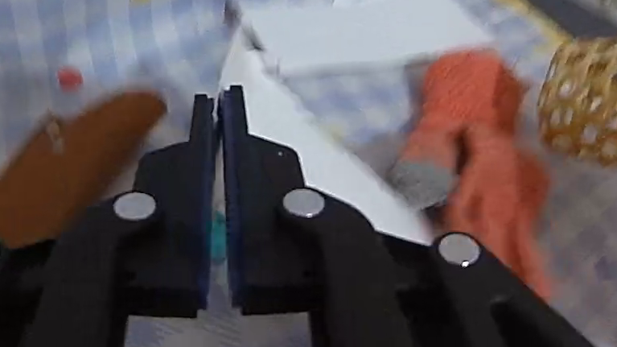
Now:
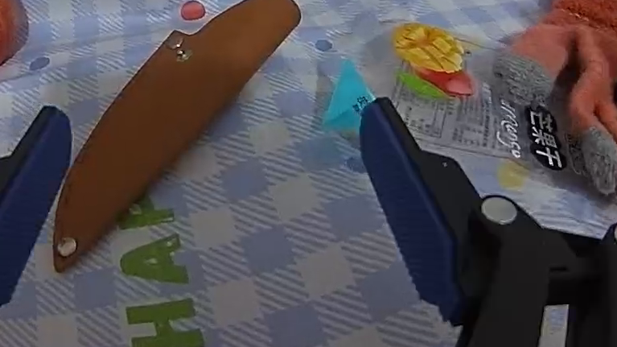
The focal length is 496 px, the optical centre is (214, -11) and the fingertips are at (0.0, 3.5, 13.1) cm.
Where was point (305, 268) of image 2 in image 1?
out of view
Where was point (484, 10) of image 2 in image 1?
[350, 98]
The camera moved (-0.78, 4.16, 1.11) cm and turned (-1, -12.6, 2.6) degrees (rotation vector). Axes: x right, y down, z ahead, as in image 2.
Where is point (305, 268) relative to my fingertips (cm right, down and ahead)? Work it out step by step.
Same point in image 1: out of view, so can't triangulate
Depth by eye: about 14.1 cm
Right of the camera: about 2.9 cm
Down from the camera: about 9.1 cm
Offset = (right, down, depth) - fingertips = (2.9, 9.1, 14.1) - (0.0, 3.5, 13.1) = (2.9, 5.6, 1.0) cm
Between the fingers? no
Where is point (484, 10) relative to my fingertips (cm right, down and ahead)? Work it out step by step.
Same point in image 1: (350, 98)
Lens distortion: noticeable, but triangulation still works here
Corrected for the turn = (350, 98) rotated by (1, 12.6, -2.6) degrees = (481, 89)
Disparity in y = 89 - 10 = 79 px
Pixels from centre = 89 - (-11) = 100 px
Depth = (focal length * move down - pixels from centre * move ahead) / disparity = (496 * 4.16 - 100 * 1.11) / 79 = (2063.36 - 111) / 79 = 1952.36 / 79 = 24.7 cm
Right of the camera: about 15.0 cm
Down from the camera: about 1.2 cm
Offset = (right, down, depth) - fingertips = (15.0, 1.2, 24.7) - (0.0, 3.5, 13.1) = (15.0, -2.3, 11.6) cm
Between the fingers? no
